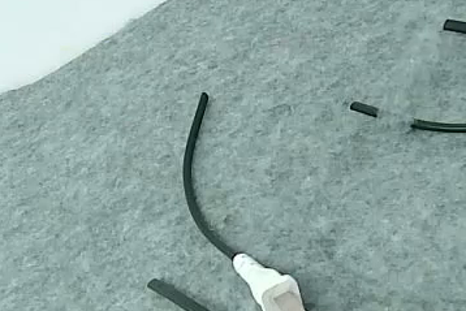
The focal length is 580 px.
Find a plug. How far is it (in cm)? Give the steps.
Pixel: (276, 293)
Edges: (260, 306), (297, 286)
Span in the image = sqrt((297 - 260)**2 + (306 - 286)**2) = 42 px
True span ~ 1.6 cm
Distance = focal length * true span / span in the image = 580 * 1.6 / 42 = 22.1 cm
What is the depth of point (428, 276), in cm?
21.3
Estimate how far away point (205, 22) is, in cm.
37.4
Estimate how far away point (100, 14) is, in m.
0.41
